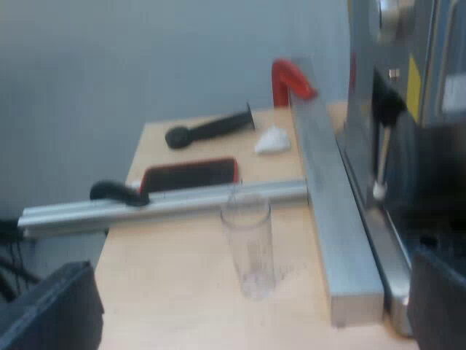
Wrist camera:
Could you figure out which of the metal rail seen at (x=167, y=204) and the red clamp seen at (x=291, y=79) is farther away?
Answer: red clamp
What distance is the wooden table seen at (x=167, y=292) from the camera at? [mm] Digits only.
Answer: 518
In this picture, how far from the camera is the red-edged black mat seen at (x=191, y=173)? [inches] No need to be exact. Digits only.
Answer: 26
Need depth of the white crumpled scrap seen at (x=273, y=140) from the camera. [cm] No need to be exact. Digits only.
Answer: 70
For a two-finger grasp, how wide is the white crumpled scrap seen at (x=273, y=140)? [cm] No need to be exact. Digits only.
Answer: 5
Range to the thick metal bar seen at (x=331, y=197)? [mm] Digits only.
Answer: 533
